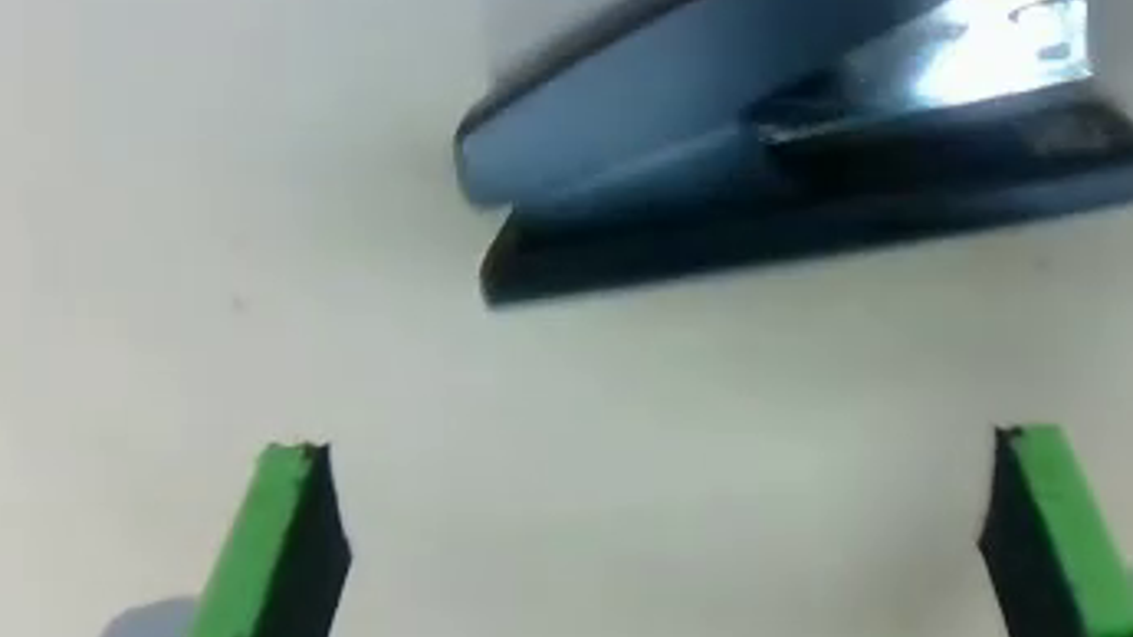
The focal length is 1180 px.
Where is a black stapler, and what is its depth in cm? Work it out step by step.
Location: (858, 83)
Opposite edges: (457, 154), (1084, 24)
Apparent span = √((1084 - 457)² + (154 - 24)²) = 640 px
Actual span ≈ 10.8 cm
Depth = focal length × actual span / apparent span = 1180 × 10.8 / 640 = 19.9 cm
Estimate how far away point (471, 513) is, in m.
0.26
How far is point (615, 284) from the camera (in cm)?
19.8
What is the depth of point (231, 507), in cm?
26.3
